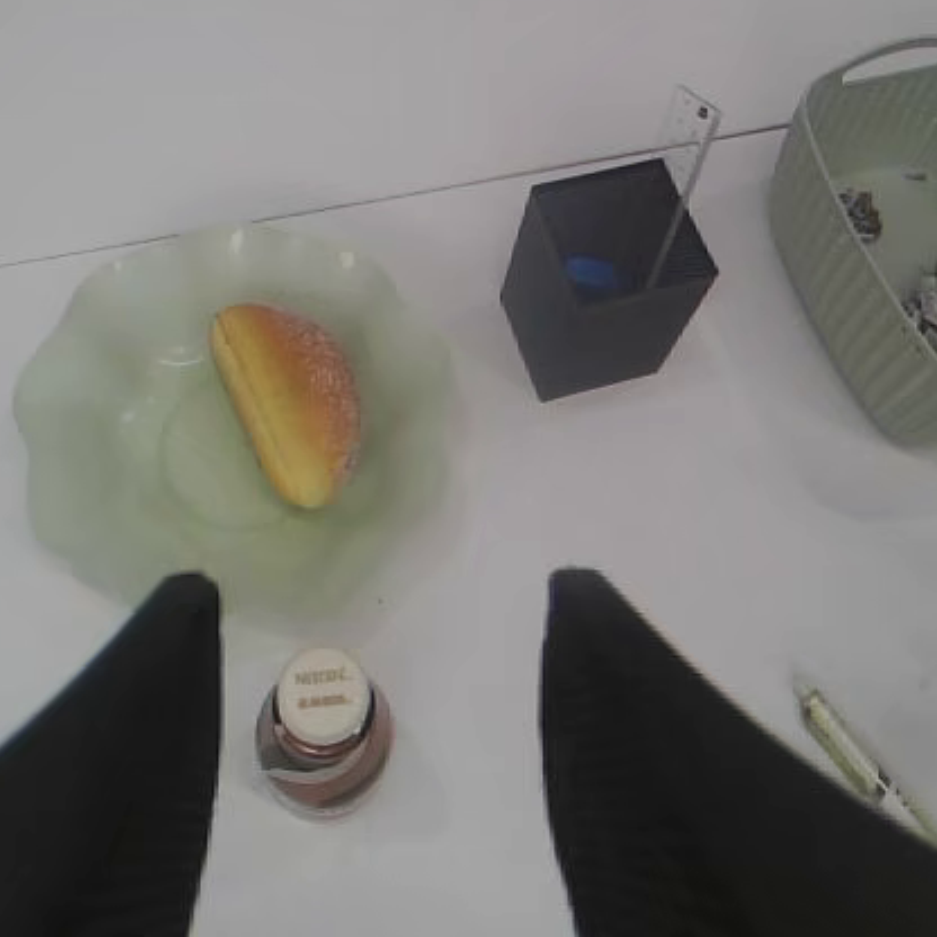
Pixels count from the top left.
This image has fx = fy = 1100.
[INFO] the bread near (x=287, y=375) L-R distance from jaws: left by 4.2 cm
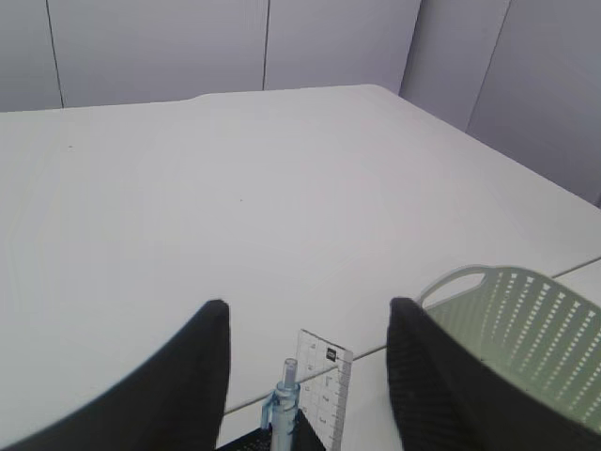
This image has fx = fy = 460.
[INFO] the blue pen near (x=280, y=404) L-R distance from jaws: left by 1.2 cm
